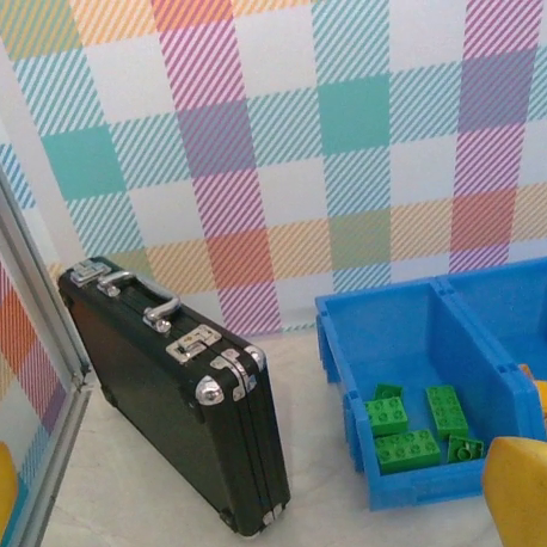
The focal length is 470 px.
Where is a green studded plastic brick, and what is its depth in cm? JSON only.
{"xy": [387, 415], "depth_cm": 49.7}
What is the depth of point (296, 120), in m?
0.59
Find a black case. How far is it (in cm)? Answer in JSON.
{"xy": [185, 379], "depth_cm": 35.5}
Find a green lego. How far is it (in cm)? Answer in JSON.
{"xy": [443, 399], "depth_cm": 53.4}
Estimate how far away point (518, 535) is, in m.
0.08
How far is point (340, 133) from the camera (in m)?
0.60
